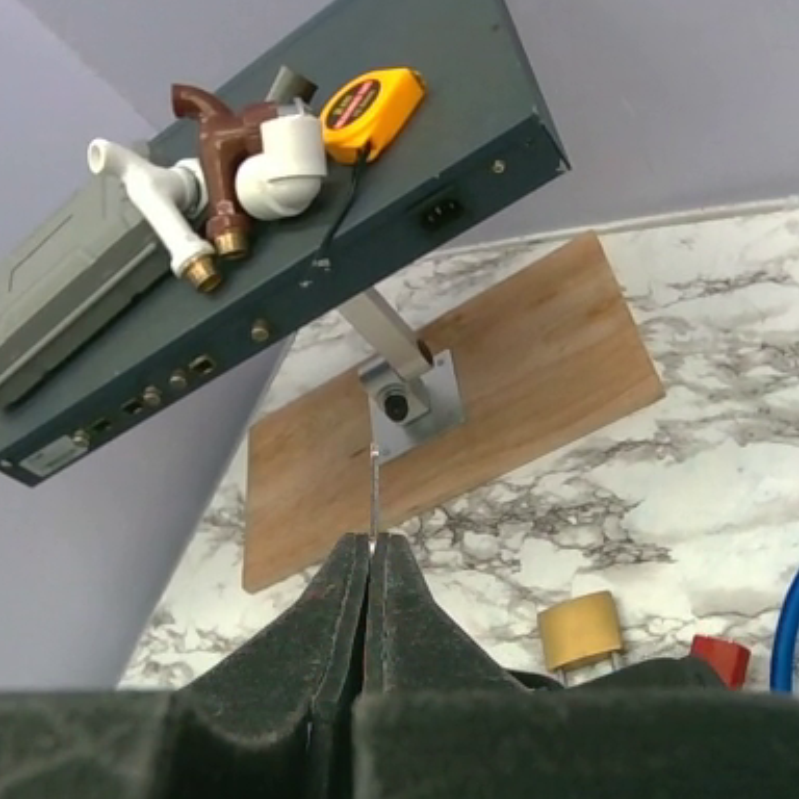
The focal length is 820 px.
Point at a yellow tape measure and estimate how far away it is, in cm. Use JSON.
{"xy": [373, 109], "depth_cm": 45.8}
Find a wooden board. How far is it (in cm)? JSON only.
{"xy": [467, 390], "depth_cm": 77.4}
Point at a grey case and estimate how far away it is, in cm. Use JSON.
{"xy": [50, 296], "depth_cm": 52.8}
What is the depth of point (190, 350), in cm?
50.5
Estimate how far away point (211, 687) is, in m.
0.082
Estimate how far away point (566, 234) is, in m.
0.835
